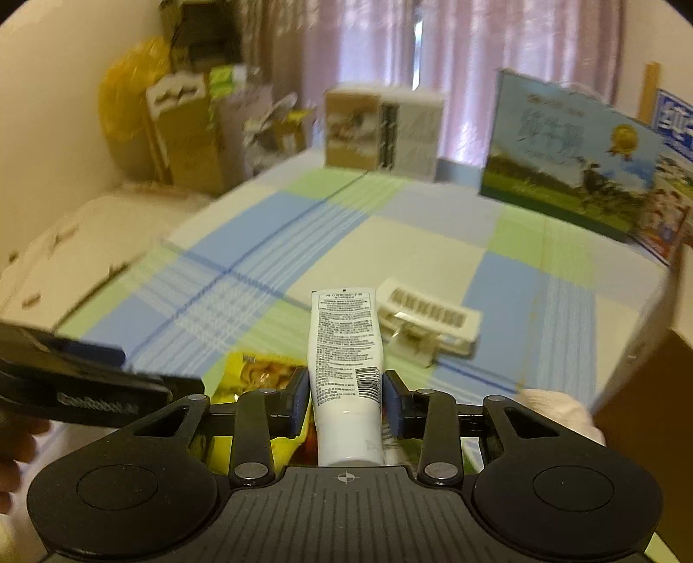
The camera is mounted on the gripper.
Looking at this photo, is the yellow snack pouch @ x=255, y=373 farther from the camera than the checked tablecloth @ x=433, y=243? No.
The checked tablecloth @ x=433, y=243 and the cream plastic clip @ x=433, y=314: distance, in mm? 138 mm.
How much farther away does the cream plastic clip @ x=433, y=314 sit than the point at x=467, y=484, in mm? 175 mm.
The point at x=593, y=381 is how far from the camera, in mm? 207 mm.
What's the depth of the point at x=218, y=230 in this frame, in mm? 357 mm.
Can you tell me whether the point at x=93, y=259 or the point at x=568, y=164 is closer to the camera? The point at x=568, y=164.
